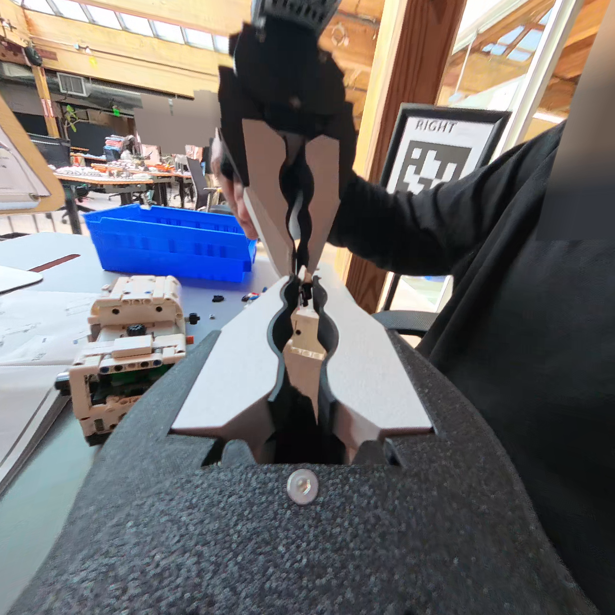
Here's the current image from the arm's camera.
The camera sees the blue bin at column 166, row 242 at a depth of 483 mm.
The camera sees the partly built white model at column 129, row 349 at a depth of 189 mm.
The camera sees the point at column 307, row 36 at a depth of 165 mm.
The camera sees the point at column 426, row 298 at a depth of 2769 mm.
